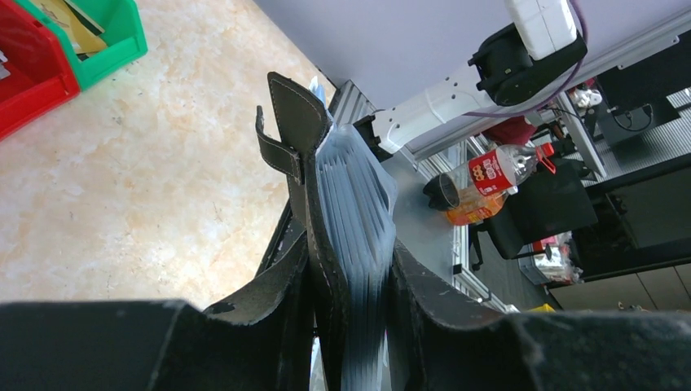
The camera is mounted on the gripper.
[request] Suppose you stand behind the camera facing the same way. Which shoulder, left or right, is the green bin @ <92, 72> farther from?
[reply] right
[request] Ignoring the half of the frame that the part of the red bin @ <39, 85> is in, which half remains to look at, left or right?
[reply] right
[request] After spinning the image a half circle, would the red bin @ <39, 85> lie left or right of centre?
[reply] right
